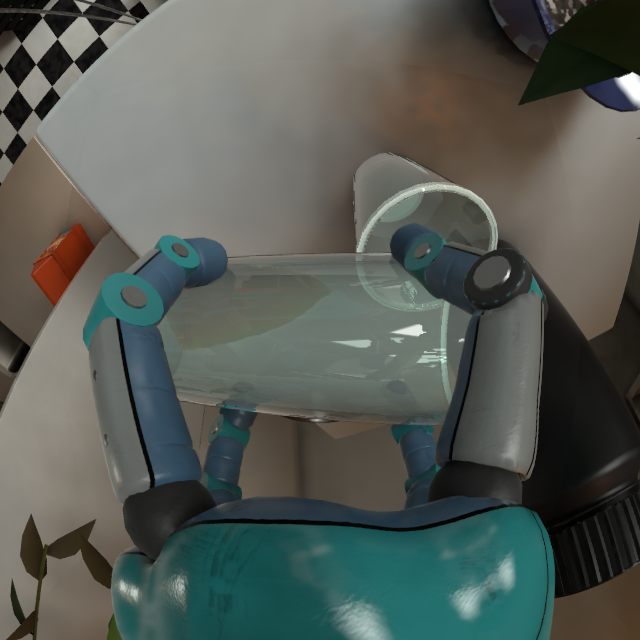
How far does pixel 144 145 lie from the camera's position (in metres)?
0.186

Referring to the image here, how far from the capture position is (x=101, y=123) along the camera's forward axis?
0.548 ft

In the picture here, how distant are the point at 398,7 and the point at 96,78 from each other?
7.87 inches

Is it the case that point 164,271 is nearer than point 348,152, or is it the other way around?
point 164,271

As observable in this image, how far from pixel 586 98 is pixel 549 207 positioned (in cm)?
11.0

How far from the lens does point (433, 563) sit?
0.093 feet

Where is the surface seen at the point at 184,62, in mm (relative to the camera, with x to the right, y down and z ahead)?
(-85, -161, 151)

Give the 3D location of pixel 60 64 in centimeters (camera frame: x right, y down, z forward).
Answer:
(-107.9, -106.3, 77.4)

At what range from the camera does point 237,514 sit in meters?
0.031

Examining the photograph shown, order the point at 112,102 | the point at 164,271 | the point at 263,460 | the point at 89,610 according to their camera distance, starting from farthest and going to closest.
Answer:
the point at 263,460
the point at 89,610
the point at 112,102
the point at 164,271

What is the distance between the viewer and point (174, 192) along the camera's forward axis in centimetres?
21.5

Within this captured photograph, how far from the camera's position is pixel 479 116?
0.616 ft

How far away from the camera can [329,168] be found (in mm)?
215

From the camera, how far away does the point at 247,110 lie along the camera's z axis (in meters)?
0.181

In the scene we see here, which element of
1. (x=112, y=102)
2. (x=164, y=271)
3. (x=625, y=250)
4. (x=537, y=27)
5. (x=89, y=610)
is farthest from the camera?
(x=625, y=250)

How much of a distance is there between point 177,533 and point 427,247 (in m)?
0.084

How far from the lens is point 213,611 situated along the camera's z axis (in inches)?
0.84

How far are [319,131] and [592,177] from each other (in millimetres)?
256

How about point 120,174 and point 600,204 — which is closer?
point 120,174

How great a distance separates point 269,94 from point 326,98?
0.036 m

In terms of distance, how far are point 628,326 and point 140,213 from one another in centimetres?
97.2

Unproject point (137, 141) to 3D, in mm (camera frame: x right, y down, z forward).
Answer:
(-127, -124, 183)

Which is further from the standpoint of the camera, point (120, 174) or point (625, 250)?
point (625, 250)
